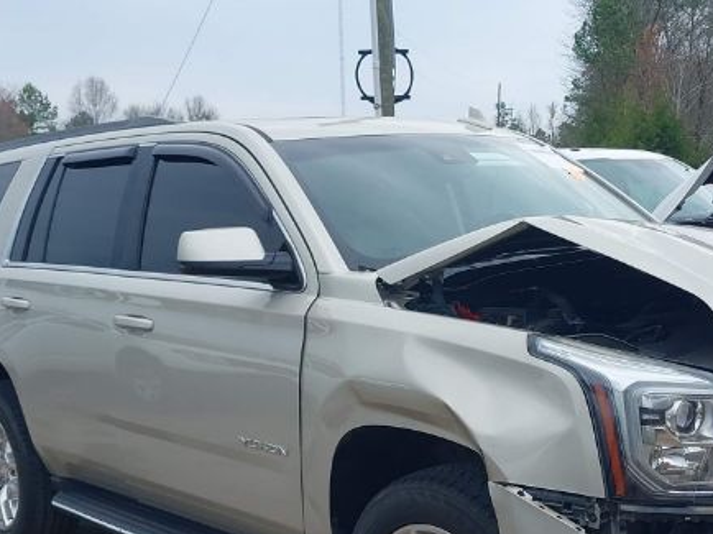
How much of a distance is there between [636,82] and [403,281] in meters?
39.7

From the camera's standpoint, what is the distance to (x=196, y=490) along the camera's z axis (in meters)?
4.28

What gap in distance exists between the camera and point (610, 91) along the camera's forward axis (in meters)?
41.4

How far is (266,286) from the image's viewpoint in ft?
13.0

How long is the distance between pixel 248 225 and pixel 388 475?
3.68ft

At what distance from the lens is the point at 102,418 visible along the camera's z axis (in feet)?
15.6

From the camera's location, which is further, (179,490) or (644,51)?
(644,51)

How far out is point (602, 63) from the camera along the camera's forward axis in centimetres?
4250

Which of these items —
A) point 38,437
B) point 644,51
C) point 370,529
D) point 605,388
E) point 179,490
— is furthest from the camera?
point 644,51

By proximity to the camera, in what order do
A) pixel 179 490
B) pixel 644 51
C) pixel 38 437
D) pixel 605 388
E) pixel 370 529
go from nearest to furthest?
pixel 605 388 → pixel 370 529 → pixel 179 490 → pixel 38 437 → pixel 644 51

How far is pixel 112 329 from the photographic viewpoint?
4.66m

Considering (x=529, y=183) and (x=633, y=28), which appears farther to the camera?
(x=633, y=28)

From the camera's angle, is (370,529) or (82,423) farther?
(82,423)

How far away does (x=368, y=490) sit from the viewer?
12.0ft

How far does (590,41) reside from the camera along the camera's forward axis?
43.7 m

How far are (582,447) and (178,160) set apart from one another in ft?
8.11

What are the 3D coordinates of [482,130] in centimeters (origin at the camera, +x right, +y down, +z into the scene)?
(56, -60, 502)

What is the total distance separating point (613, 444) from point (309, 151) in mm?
2026

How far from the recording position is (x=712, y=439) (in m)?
2.67

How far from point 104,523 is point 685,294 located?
2664mm

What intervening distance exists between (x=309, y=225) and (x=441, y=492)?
118 cm

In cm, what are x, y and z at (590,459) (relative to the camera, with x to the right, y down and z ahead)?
(57, 46, 267)

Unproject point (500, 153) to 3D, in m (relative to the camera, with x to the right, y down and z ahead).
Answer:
(0.60, -0.47, 4.71)
